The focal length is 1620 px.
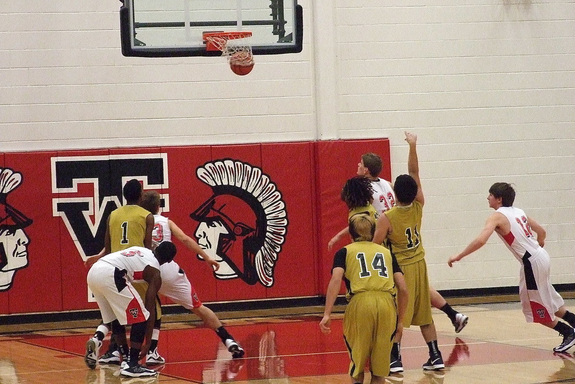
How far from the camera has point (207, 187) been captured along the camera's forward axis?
2358cm

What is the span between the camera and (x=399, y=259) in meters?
14.0

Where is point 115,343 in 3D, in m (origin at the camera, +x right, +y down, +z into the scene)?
(-1.71, 1.51, 16.11)

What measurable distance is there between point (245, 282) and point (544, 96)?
18.5ft

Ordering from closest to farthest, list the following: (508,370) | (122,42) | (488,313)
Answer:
(508,370) → (122,42) → (488,313)

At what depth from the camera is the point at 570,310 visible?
21.6 m

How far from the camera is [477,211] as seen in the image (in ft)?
82.4

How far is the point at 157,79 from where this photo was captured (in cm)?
2353

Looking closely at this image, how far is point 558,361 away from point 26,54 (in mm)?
10853

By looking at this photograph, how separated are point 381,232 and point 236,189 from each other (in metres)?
10.1

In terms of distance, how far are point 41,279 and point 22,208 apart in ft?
3.37

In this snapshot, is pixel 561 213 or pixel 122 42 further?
pixel 561 213

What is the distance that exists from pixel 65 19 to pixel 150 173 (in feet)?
8.24

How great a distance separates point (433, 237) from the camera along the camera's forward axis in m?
24.9

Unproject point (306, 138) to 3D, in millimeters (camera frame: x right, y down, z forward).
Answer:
(284, -809, 24234)

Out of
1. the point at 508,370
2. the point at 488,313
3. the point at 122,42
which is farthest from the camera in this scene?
the point at 488,313

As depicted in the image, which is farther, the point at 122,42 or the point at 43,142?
the point at 43,142

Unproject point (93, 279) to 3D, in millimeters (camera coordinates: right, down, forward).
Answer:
(-1748, 787, 14531)

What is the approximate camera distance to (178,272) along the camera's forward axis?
52.6ft

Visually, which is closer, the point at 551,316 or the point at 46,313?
the point at 551,316

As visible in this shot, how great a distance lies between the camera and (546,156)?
998 inches

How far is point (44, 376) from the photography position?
14820 millimetres

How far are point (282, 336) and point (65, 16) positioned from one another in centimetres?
662
